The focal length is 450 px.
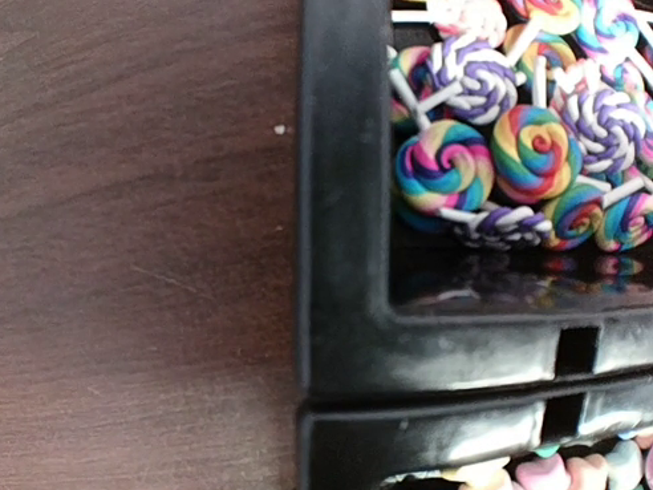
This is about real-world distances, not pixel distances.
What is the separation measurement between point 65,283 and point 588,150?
0.516 feet

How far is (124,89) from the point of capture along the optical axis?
11.6 cm

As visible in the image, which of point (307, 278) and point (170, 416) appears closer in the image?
point (307, 278)

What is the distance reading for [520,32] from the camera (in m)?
0.11

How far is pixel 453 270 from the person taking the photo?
9.4 centimetres

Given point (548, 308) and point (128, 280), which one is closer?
point (548, 308)

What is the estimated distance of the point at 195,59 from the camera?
117 mm

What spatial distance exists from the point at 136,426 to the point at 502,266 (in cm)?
11.7

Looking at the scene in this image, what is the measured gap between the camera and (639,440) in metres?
0.13

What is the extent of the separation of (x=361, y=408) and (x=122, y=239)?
9.6cm

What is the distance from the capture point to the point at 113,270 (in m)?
0.12

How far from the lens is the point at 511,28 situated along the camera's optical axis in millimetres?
116

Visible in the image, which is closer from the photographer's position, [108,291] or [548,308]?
[548,308]

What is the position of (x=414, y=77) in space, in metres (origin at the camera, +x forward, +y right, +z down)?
(0.115, 0.024, -0.046)

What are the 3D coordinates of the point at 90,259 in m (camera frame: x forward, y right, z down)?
(0.118, -0.069, 0.003)

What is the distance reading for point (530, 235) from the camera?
4.46 inches

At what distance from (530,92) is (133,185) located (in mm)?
116

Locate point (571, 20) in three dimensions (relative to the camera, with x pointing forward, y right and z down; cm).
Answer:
(11.3, 7.5, -7.1)

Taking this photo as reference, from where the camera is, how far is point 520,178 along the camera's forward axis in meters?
0.11

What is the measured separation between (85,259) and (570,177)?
5.44 inches

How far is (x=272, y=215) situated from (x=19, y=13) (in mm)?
109
